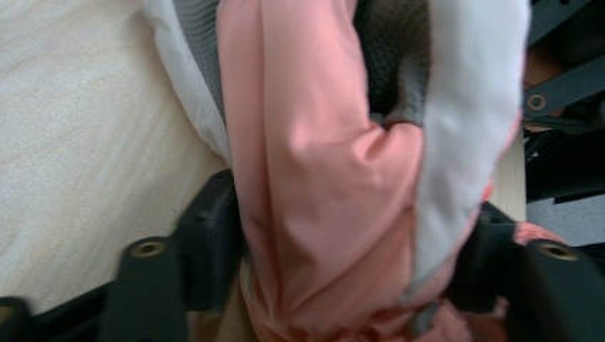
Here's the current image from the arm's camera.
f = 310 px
[request] If I'm looking through this camera, how far away is point (170, 231)? Measure in meters.
[reply] ~0.098m
[request] In terms of depth, which comes first from the camera: the glove at (321, 214) or point (56, 160)?
[reply] the glove at (321, 214)
[request] Let me know the depth of point (555, 91). Measure in meters.
[reply] ~0.098m
